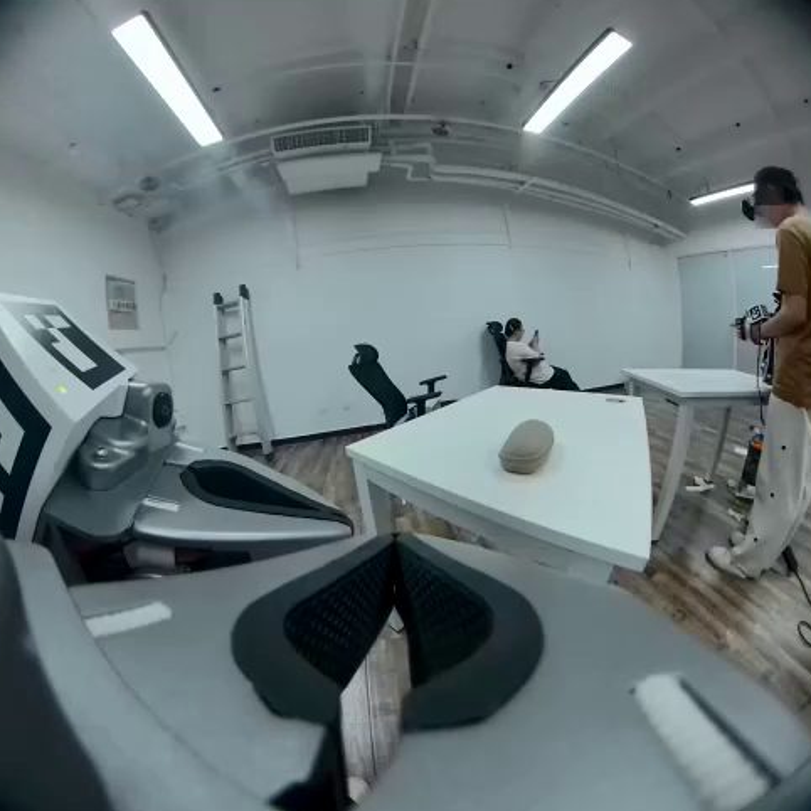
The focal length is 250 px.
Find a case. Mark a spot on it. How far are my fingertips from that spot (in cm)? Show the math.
Where the fingertips would meet: pixel (383, 530), depth ≈ 10.7 cm
Case: pixel (525, 445), depth ≈ 40.7 cm
Forward = object depth - fingertip depth = 40.7 - 10.7 = 30.0 cm
Right of the fingertips ≈ 22.3 cm
Down from the fingertips ≈ 0.5 cm
Straight-line distance = √(forward² + right² + down²) = √(30.0² + 22.3² + 0.5²) = 37.4 cm
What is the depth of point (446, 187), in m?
2.433
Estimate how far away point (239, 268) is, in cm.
236.1
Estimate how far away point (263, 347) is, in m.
2.597
